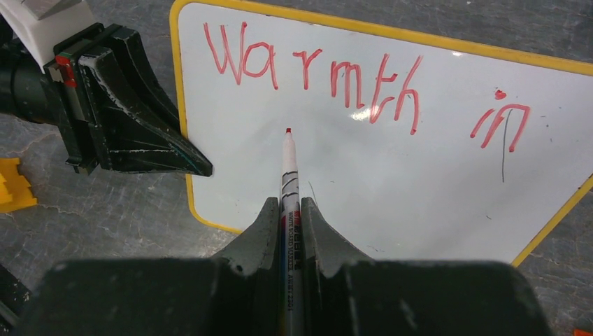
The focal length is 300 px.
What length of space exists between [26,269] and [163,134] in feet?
0.84

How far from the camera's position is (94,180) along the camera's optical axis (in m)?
0.35

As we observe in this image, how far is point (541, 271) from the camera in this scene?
302mm

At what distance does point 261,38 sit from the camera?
19.7 centimetres

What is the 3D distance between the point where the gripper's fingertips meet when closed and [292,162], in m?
0.03

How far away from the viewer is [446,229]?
0.25 meters

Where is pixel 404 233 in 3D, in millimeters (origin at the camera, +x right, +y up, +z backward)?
(94, -55, -258)

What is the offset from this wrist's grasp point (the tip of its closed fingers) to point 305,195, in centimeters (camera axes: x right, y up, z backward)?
(1.0, -0.6, -11.1)

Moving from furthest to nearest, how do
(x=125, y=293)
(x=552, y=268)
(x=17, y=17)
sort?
(x=552, y=268)
(x=17, y=17)
(x=125, y=293)

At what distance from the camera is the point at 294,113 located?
22.1cm

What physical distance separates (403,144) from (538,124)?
0.263 feet

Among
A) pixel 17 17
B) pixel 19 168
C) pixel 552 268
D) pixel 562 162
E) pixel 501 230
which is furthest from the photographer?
pixel 19 168

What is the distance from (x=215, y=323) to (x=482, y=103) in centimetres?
20.9

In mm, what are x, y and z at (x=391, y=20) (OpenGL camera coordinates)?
(123, 189, -382)

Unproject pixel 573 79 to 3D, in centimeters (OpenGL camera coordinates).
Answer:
(15.7, 5.1, -16.9)

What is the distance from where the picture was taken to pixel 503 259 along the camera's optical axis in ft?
0.82

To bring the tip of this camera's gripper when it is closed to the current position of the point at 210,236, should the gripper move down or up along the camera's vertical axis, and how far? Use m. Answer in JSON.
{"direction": "down", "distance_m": 0.056}

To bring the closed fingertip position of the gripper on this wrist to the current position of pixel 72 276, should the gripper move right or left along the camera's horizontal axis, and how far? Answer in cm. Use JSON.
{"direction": "left", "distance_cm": 2.3}

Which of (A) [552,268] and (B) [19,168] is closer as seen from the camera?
(A) [552,268]

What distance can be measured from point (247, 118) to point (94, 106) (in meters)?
0.10

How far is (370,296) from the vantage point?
0.03 meters

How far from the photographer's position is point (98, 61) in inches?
7.39

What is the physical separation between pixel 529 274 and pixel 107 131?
1.338 feet

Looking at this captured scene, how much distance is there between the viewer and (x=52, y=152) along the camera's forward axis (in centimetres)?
36.2

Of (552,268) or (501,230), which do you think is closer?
(501,230)

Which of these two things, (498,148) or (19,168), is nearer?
(498,148)

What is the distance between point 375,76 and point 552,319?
30.2 cm
